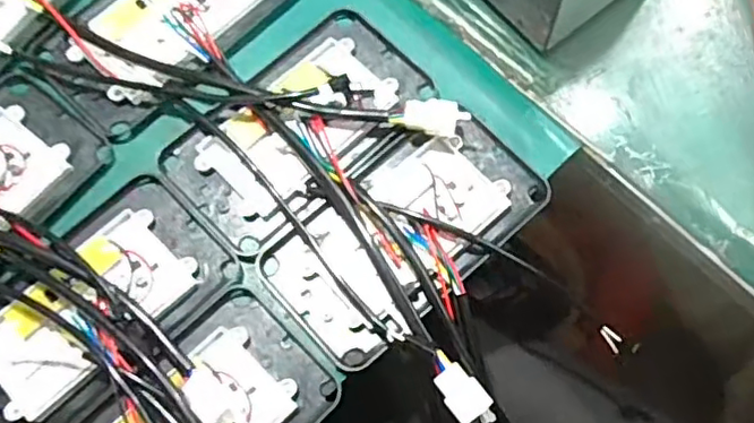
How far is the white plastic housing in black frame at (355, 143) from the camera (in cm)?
39.4
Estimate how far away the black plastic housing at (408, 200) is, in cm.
37.5
